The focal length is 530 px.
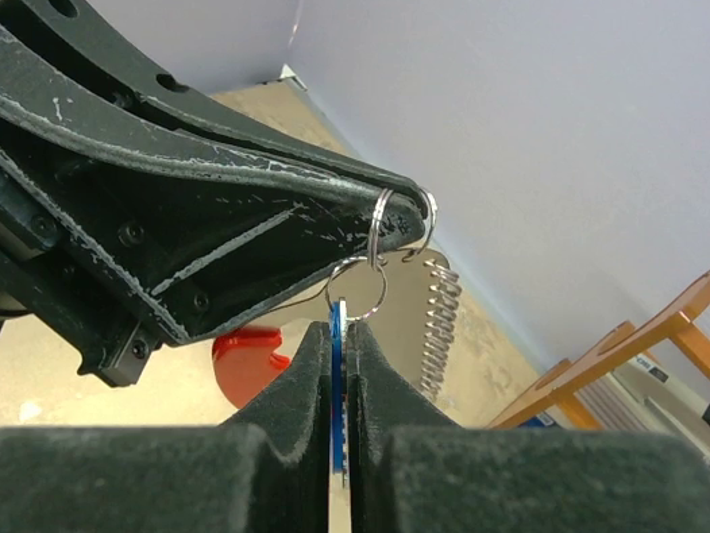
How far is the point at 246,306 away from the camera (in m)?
0.162

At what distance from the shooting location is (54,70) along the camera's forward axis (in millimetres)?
126

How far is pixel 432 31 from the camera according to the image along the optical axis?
0.680 metres

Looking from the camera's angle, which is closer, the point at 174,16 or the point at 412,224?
the point at 412,224

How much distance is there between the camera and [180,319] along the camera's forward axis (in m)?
0.159

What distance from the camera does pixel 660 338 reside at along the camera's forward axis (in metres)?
0.385

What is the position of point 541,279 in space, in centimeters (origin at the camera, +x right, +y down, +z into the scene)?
(24.1, 1.8, 68.8)

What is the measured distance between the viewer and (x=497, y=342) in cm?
70.7

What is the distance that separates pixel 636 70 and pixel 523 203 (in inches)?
7.66

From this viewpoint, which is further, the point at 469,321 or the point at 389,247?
the point at 469,321

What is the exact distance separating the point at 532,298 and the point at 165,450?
0.719m

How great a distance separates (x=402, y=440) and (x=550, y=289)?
0.695m

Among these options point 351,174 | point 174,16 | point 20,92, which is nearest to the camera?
point 20,92

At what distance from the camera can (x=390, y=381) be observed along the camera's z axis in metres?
0.099

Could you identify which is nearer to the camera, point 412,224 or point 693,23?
point 412,224

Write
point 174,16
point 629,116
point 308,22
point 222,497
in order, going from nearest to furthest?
point 222,497 < point 629,116 < point 174,16 < point 308,22

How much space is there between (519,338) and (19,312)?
0.648 metres

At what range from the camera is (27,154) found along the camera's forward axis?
0.418 feet

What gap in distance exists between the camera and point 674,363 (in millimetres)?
539

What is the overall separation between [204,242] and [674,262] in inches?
22.07

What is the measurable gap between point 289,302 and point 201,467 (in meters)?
0.138

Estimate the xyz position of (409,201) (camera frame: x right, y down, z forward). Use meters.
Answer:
(0.015, -0.018, 0.147)

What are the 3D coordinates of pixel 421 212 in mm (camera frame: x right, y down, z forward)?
(19, -15, 151)
